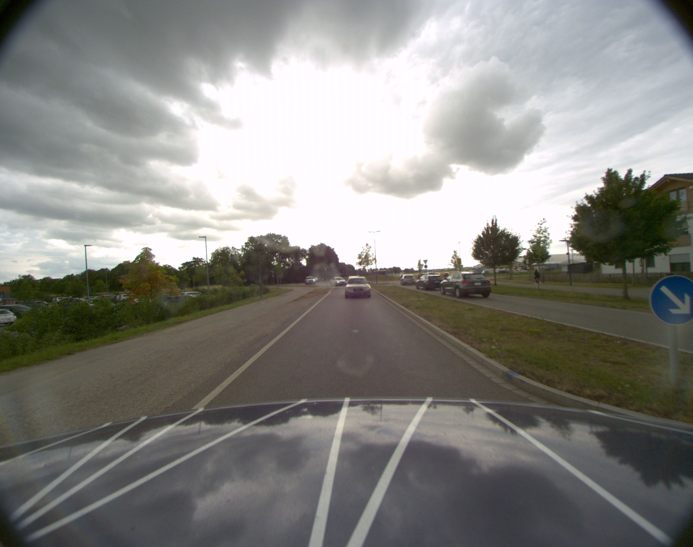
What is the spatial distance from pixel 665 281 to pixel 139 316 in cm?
3717

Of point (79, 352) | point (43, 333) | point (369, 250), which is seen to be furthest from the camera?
point (369, 250)

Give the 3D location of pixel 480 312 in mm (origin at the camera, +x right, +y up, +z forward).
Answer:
(4985, -1372, 9181)

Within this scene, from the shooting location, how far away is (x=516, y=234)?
23377 millimetres

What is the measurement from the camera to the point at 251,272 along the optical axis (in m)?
76.0

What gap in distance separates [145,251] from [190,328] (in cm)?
1034

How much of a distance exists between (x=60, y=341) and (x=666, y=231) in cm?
2549

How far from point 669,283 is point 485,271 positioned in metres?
64.3

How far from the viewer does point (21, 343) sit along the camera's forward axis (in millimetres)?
8070

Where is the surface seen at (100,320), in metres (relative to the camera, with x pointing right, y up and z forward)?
(-10.46, -1.85, 10.28)

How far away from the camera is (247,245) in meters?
75.2

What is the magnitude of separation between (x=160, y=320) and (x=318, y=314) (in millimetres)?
10800

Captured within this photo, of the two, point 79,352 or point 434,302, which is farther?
point 434,302

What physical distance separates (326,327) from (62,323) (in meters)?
11.8

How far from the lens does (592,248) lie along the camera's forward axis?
41.7 ft

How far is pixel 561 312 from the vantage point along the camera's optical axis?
361 inches

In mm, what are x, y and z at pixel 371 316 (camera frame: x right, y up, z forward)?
(909, -1584, 9468)

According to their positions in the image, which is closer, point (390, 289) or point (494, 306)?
point (494, 306)

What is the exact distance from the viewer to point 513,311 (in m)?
9.75

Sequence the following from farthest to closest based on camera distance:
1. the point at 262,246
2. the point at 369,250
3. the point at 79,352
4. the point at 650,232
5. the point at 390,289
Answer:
the point at 262,246
the point at 369,250
the point at 390,289
the point at 650,232
the point at 79,352

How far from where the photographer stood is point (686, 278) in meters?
18.1

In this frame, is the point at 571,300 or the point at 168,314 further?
the point at 168,314

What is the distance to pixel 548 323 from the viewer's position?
750 cm
